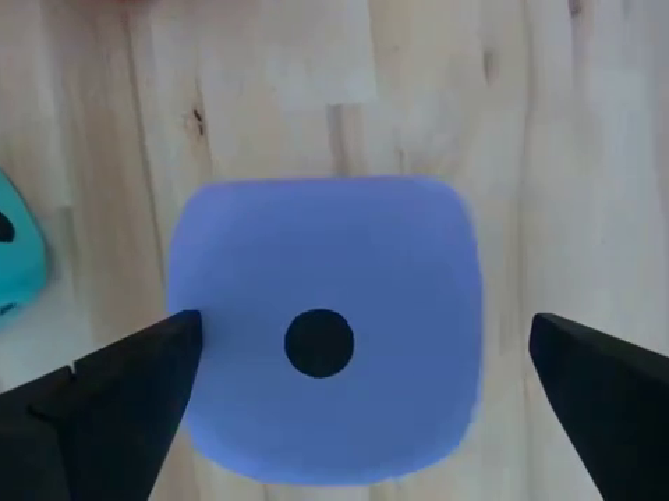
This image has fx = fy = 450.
Input: From the camera, how far is the spot at pixel (318, 313)?
A. 22.7 cm
B. 10.5 cm
C. 15.5 cm
Output: B
Input: Nearer to camera: the spot at pixel (626, 89), or the spot at pixel (248, 337)?
A. the spot at pixel (248, 337)
B. the spot at pixel (626, 89)
Output: A
Input: What depth would a depth sensor at the camera report for the spot at pixel (232, 258)?
A. 10.4 cm
B. 6.8 cm
C. 16.1 cm
Output: A
